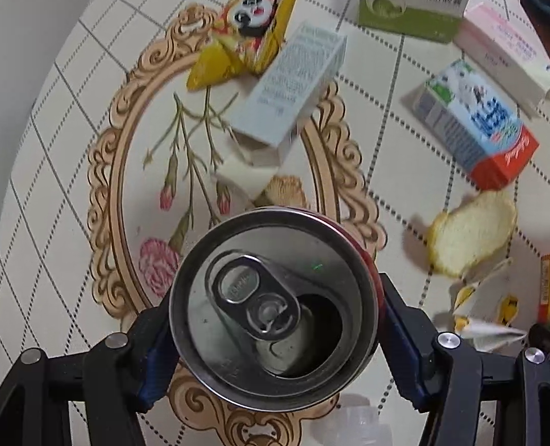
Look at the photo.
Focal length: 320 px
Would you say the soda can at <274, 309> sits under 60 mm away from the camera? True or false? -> false
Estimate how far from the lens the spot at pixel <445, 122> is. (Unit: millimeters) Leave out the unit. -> 180
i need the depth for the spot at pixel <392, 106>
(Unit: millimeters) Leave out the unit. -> 206
